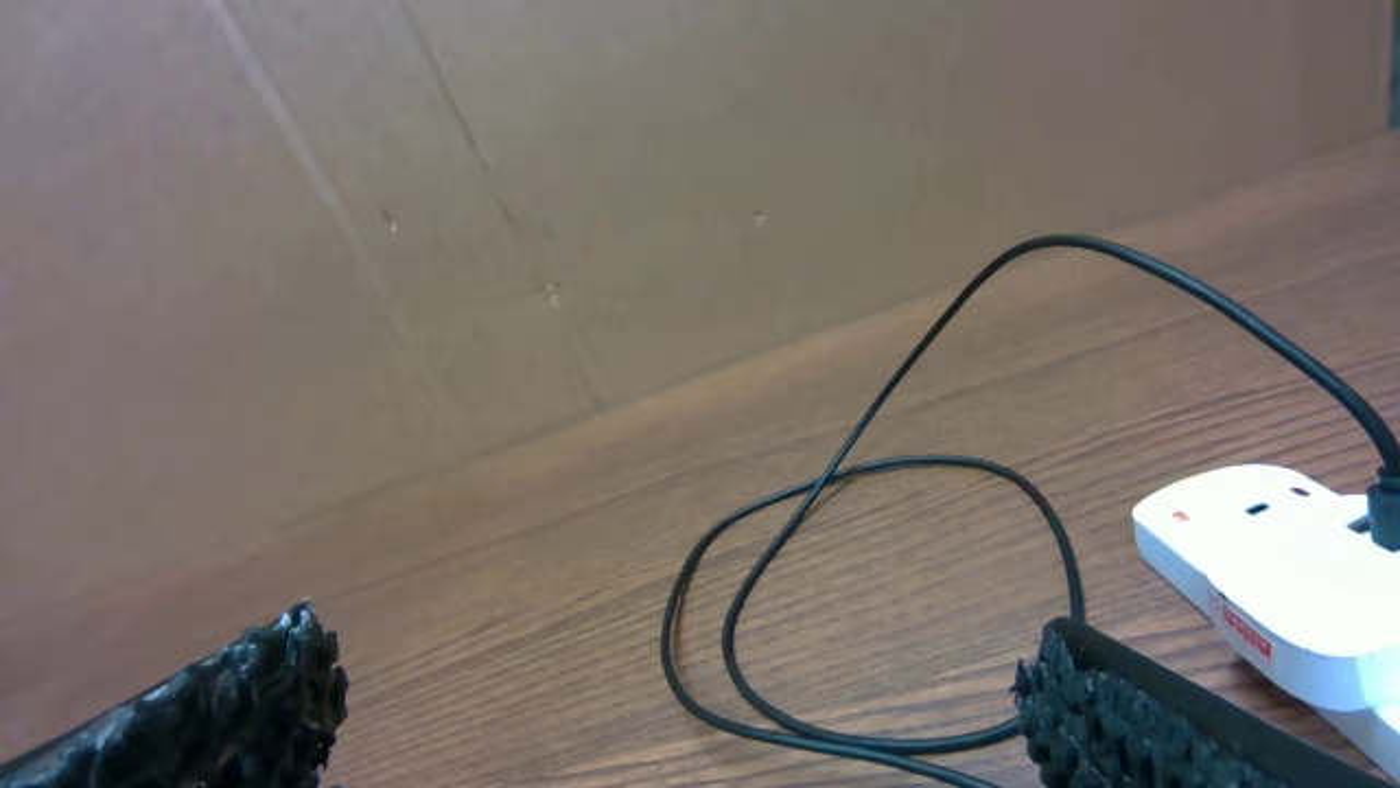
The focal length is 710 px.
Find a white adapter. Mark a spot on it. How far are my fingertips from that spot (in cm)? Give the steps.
Where the fingertips would meet: pixel (692, 651), depth ≈ 9.5 cm
White adapter: pixel (1221, 532), depth ≈ 26.7 cm
Ahead = object depth - fingertip depth = 26.7 - 9.5 = 17.2 cm
Right of the fingertips ≈ 20.1 cm
Down from the fingertips ≈ 1.9 cm
Total distance = √(ahead² + right² + down²) = √(17.2² + 20.1² + 1.9²) = 26.5 cm
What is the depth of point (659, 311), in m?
0.631
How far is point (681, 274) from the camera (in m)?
0.616
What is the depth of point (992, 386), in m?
0.453
